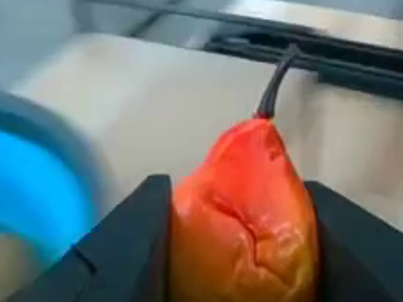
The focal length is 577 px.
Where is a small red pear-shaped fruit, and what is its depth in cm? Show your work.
Position in the image: (245, 221)
Opposite edges: (173, 190), (307, 190)
Apparent size = 307 - 173 = 134 px
Actual size ≈ 2.3 cm
Distance = focal length * actual size / apparent size = 577 * 2.3 / 134 = 9.9 cm
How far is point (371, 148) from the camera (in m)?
0.558
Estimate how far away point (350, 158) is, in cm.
54.9
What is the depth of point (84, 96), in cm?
41.3
